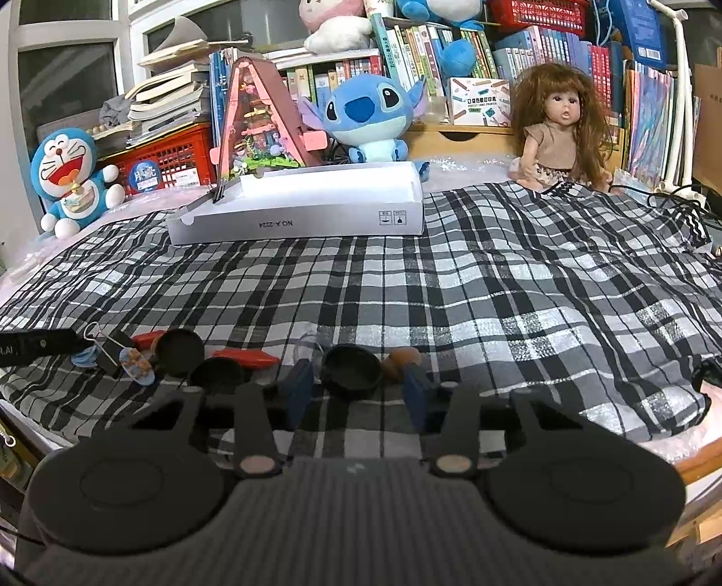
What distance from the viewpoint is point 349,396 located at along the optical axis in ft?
0.555

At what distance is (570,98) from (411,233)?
0.400 metres

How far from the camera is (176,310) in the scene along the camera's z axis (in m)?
0.257

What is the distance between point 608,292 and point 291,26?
0.972m

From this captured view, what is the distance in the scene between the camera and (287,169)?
1.782 feet

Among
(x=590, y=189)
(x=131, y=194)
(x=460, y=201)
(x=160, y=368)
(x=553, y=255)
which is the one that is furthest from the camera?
(x=131, y=194)

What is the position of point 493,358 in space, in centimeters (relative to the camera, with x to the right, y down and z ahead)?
(8.0, 4.2, 18.4)

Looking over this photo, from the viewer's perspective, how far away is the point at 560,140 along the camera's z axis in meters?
0.456

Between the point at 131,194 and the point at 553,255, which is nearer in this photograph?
the point at 553,255

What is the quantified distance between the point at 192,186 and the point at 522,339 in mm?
686

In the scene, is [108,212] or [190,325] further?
[108,212]

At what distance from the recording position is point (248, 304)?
25.3 cm

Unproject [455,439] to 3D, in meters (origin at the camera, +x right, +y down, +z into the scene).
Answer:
(0.021, 0.032, 0.064)

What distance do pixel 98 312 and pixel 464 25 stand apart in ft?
2.632

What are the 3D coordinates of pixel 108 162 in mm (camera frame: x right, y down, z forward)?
(-596, -299, 600)

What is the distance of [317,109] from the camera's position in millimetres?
541

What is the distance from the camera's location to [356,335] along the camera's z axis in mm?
217

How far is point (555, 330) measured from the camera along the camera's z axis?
188 mm

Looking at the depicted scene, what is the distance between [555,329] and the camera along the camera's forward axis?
18.9 centimetres

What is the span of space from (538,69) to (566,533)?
0.611 meters

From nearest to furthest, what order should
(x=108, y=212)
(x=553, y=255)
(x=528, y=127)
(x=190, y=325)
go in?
(x=190, y=325) → (x=553, y=255) → (x=528, y=127) → (x=108, y=212)

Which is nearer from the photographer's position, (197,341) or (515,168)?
(197,341)

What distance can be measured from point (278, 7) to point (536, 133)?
777 millimetres
